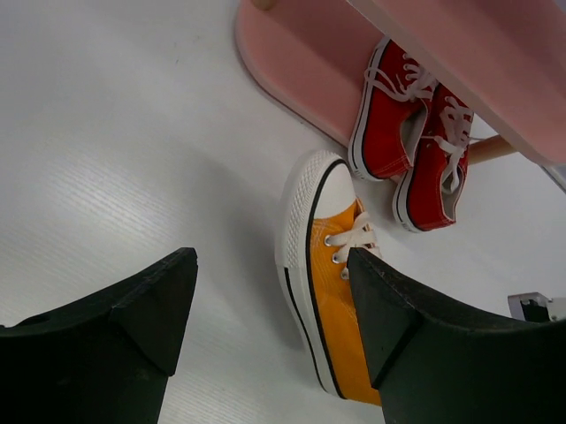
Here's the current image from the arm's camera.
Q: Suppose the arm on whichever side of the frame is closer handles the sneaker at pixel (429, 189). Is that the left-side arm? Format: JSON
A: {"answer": "no"}
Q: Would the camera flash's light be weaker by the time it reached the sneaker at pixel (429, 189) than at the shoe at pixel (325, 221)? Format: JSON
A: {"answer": "yes"}
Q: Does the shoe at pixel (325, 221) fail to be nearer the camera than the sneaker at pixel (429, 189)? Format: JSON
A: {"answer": "no"}
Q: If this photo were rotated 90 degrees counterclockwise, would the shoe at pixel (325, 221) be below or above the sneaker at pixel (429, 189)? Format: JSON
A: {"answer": "below"}
